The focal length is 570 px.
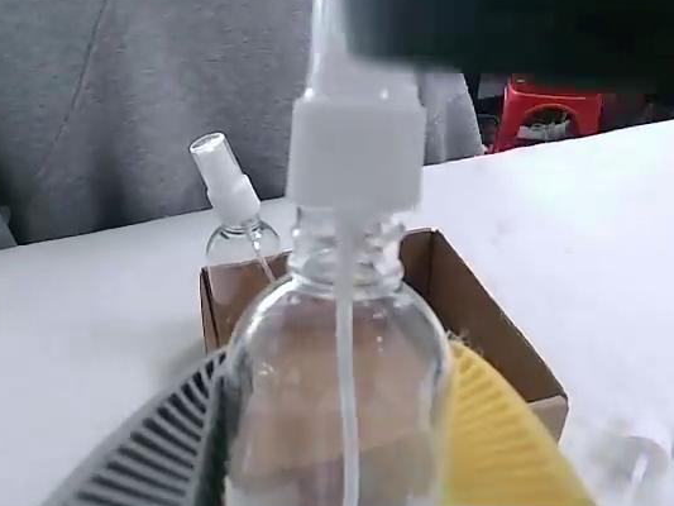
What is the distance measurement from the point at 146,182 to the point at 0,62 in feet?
0.490

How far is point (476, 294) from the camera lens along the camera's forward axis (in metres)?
0.347

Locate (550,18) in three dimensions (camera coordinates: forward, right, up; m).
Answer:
(0.083, 0.031, 0.034)

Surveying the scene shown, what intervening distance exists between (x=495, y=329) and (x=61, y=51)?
0.395 m

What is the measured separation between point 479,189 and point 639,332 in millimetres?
204

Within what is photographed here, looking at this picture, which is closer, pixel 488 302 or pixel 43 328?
pixel 488 302

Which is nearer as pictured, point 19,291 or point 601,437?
point 601,437

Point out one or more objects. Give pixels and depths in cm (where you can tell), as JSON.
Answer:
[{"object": "clear bottle", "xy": [330, 335]}, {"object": "dip tube", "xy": [343, 419], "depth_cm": 10.6}]

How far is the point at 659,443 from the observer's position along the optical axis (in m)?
0.303

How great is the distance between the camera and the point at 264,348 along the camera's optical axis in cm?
11.2

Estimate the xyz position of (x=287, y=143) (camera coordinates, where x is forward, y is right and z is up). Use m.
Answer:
(0.535, -0.047, 0.104)

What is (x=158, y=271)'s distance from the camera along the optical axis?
0.454 metres

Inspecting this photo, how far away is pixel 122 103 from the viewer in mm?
481

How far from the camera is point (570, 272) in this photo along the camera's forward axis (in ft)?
1.428

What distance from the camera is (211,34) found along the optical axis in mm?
471

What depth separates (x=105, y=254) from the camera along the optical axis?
478 mm

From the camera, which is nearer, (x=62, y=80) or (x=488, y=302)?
(x=488, y=302)

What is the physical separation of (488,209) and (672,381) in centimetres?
20.9
